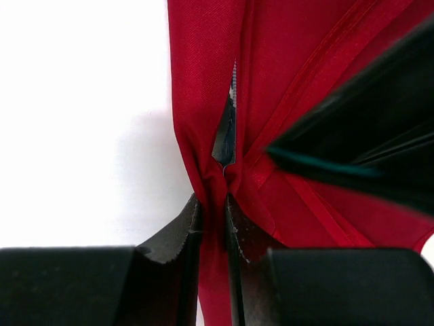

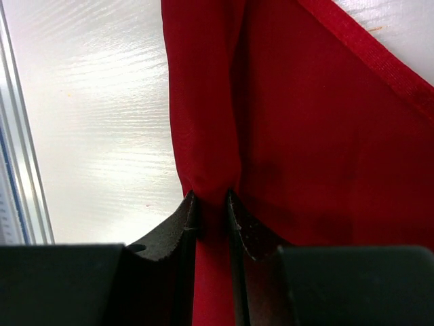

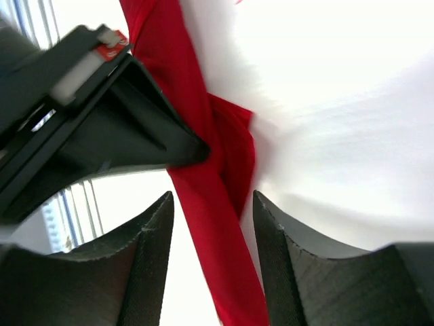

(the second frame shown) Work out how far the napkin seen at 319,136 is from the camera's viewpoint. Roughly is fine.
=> 0.12 m
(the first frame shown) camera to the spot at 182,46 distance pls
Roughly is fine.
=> 0.12 m
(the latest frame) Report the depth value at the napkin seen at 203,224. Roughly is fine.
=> 0.18 m
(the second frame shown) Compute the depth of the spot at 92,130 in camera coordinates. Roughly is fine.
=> 0.21 m
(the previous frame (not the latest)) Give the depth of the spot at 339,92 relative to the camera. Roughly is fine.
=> 0.11 m
